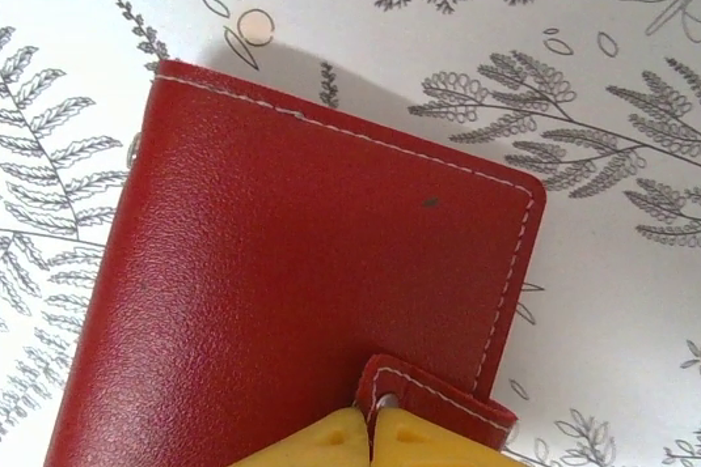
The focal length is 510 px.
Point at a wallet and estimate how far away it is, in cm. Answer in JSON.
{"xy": [311, 260], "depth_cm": 9.4}
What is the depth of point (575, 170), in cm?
10.7
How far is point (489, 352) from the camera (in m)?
0.098
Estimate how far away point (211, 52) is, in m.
0.103
